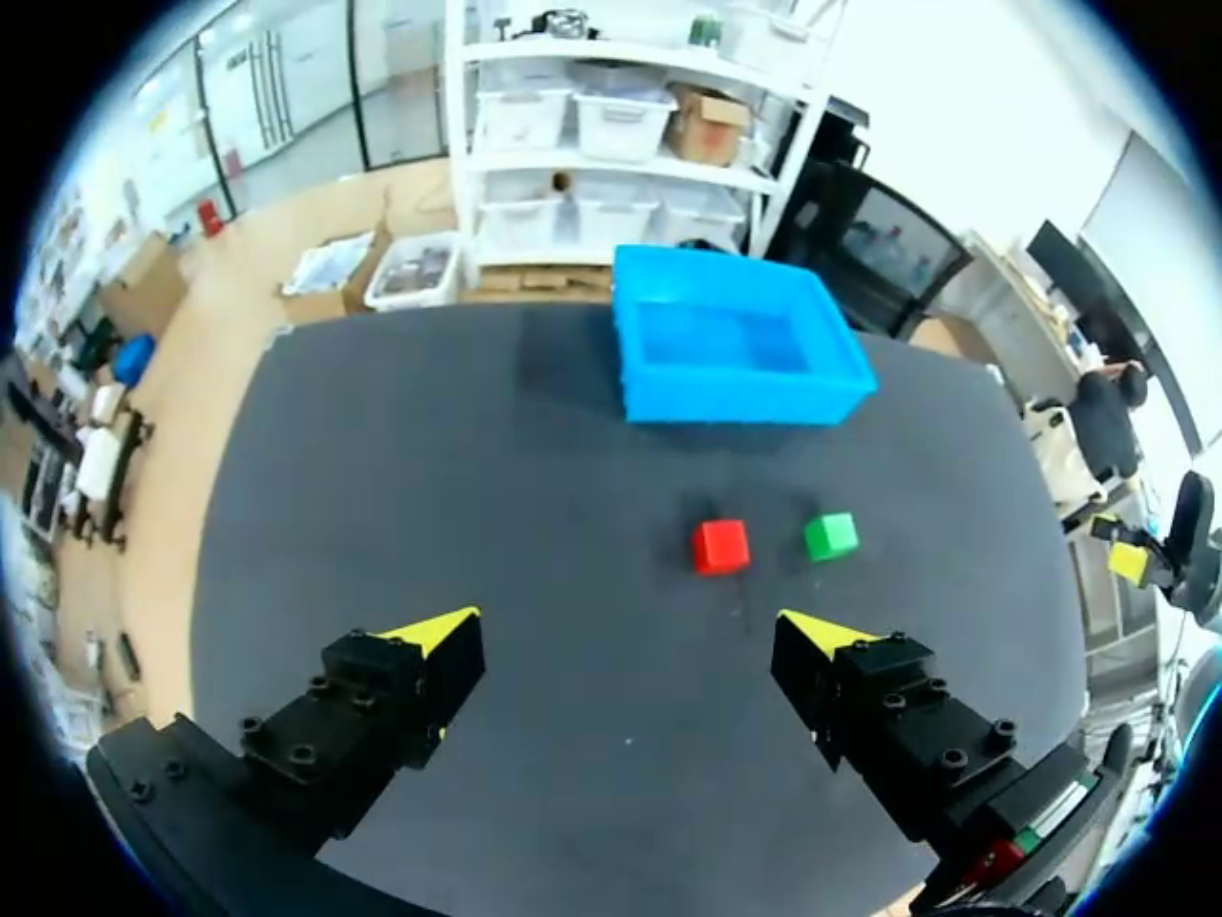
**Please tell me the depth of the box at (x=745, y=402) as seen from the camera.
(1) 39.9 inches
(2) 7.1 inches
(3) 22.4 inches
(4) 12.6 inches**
(4) 12.6 inches

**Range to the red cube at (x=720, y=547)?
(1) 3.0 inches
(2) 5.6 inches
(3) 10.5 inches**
(3) 10.5 inches

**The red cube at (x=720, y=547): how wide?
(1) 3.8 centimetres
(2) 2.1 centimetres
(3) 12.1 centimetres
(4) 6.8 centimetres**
(1) 3.8 centimetres

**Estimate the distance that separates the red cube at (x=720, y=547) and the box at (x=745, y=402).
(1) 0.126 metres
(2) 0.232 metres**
(1) 0.126 metres

